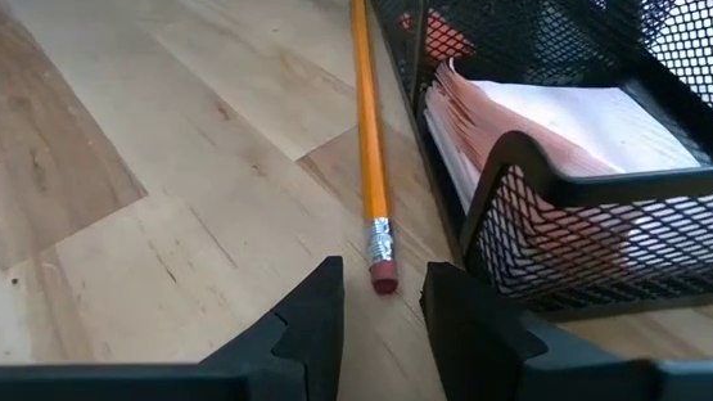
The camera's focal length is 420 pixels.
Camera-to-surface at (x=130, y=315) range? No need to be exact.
Approximately 95 millimeters.

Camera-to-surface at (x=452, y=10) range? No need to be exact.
Approximately 153 millimeters.

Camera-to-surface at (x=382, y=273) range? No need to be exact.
Approximately 99 millimeters.

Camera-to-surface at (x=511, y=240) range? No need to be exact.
Approximately 85 millimeters.

